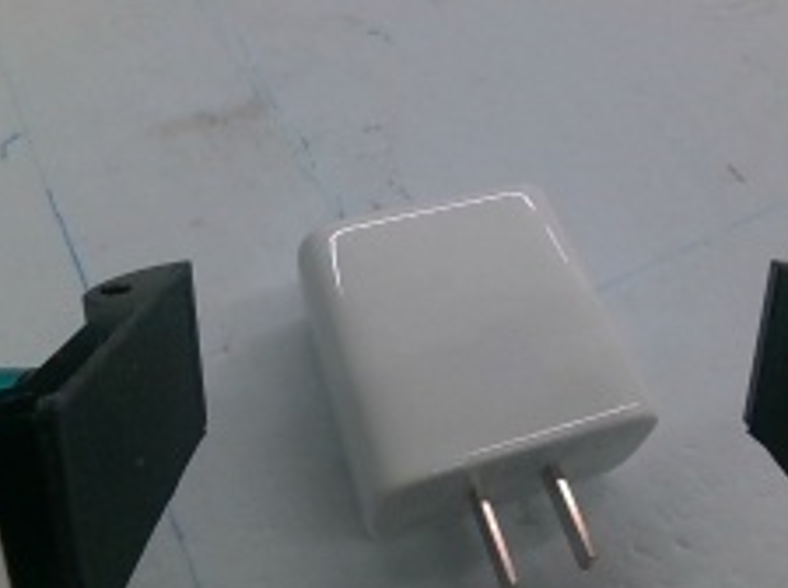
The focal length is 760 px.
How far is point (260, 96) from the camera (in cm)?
18.5
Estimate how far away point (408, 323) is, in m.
0.120
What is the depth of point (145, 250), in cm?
15.9
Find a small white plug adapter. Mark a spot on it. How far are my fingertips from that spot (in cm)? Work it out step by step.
Where the fingertips would meet: pixel (475, 351), depth ≈ 11.4 cm
Small white plug adapter: pixel (474, 351), depth ≈ 11.8 cm
Forward = object depth - fingertip depth = 11.8 - 11.4 = 0.4 cm
Right of the fingertips ≈ 0.0 cm
Down from the fingertips ≈ 0.0 cm
Straight-line distance = √(forward² + right² + down²) = √(0.4² + 0.0² + 0.0²) = 0.4 cm
